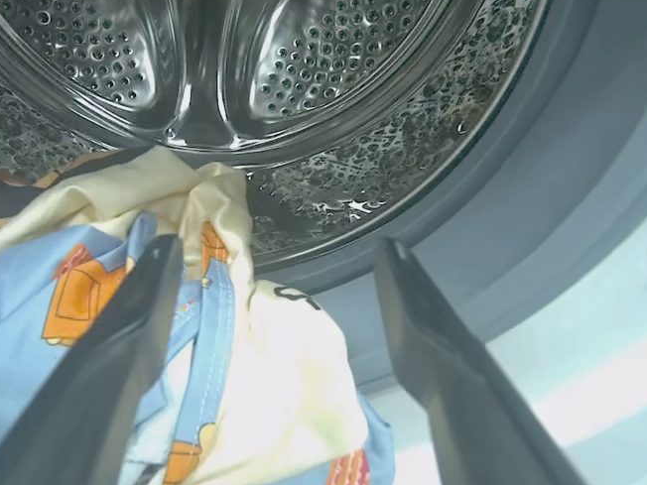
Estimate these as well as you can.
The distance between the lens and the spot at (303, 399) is 18.7 centimetres.
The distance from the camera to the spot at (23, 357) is 16.3 centimetres.
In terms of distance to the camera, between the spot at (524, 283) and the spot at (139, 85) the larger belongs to the spot at (139, 85).
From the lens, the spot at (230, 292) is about 20.1 centimetres away.
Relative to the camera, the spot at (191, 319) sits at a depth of 19.0 centimetres.
